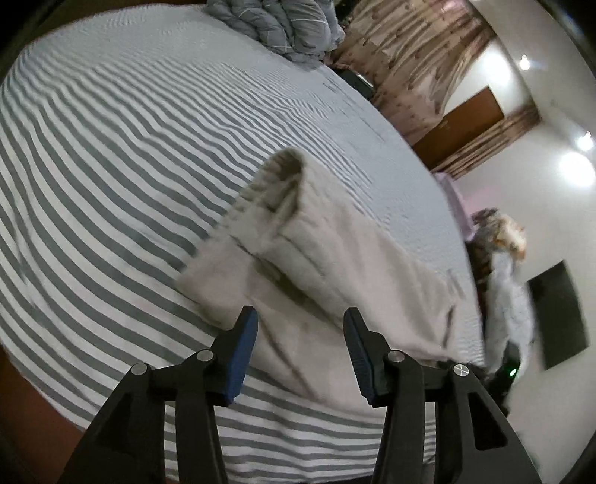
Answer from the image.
Q1. Find the depth of point (x=251, y=104). I need it in cm. No need to be exact.
A1. 31 centimetres.

Q2. I want to know how far the striped bed seen at (x=111, y=148) is from the camera. I need it in cm. No need to be exact.
A2. 15 centimetres.

Q3. Distance of point (x=122, y=227) from the lens? I need it in cm. No need to be exact.
A3. 14 centimetres.

Q4. What's the camera's distance to point (x=434, y=126)? I need it in cm. No need to be exact.
A4. 281 centimetres.

Q5. Estimate how far from the lens point (x=266, y=290) is. I need it in cm. No need to be exact.
A5. 18 centimetres.

